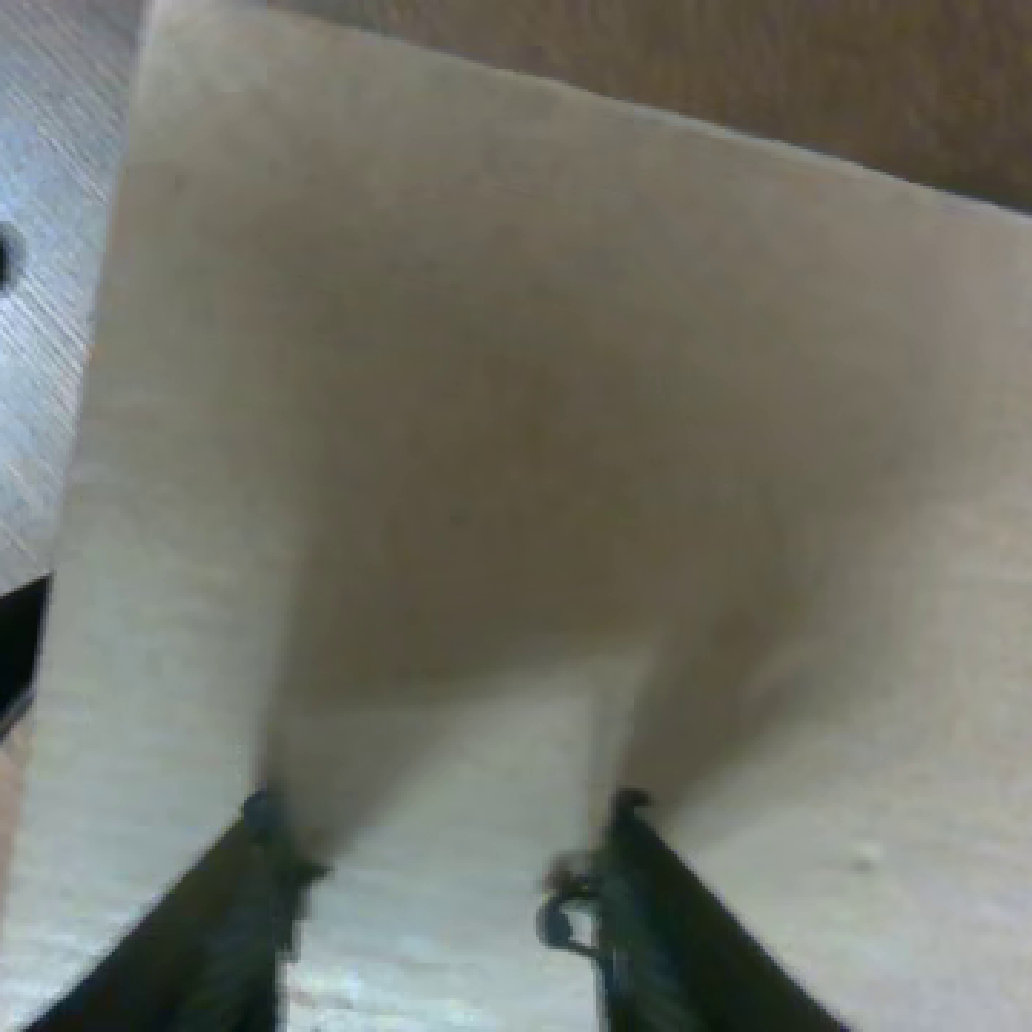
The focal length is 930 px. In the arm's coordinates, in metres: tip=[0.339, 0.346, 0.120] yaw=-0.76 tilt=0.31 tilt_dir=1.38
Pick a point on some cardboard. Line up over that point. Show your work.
Cardboard: pixel (669, 462)
Where the gripper would land: (440, 854)
Error right in the image: about 0.021 m
Error up in the image: about 0.040 m
Image right, in the arm's axes = (cos(yaw), sin(yaw)) = (cos(-0.76), sin(-0.76)) = (0.725, -0.689)
Image up, in the arm's axes = (-sin(yaw), cos(yaw)) = (0.689, 0.725)
Move = error right * image right + error up * image up = 0.021 * (0.725, -0.689) + 0.040 * (0.689, 0.725) = (0.043, 0.015) m
Target = tip + move = (0.339, 0.346) + (0.043, 0.015) = (0.382, 0.361) m
Length of the move = sqrt(0.043^2 + 0.015^2) = 0.046 m
Already lined up (within 0.02 m)? 0.046 >= 0.02, so no
